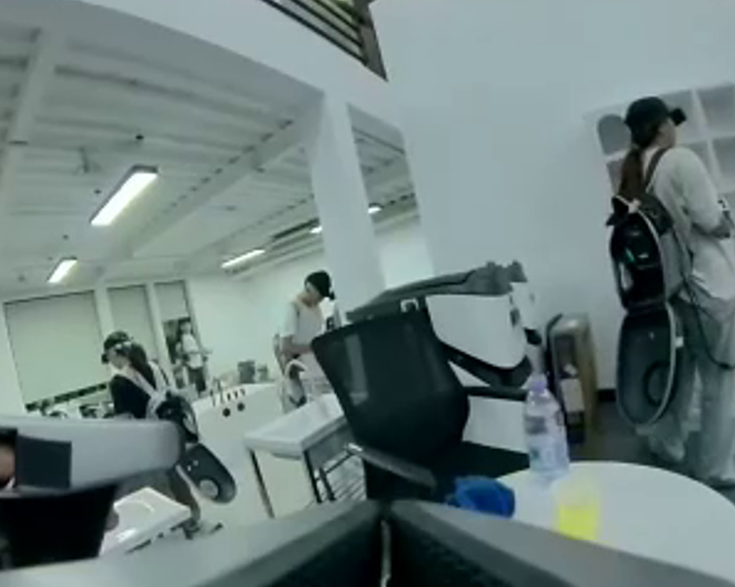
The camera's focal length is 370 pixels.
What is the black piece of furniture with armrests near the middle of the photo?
An office chair
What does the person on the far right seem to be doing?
Standing facing the wall shelves, wearing an open backpack
What's the spatial distance between the spot near (478, 496) and the point at (402, 174)?
about 4.16 m
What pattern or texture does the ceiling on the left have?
Ridges and beams
How far does the spot near (478, 496) lie from the point of view of this shot?
about 0.53 m
